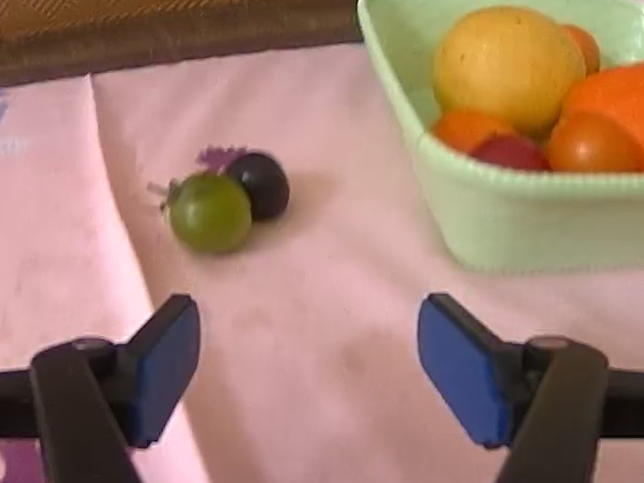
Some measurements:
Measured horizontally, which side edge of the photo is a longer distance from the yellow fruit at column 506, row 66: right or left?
left
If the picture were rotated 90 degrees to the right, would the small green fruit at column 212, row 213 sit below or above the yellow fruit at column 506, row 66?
above
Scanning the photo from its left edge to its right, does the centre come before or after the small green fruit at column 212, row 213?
after
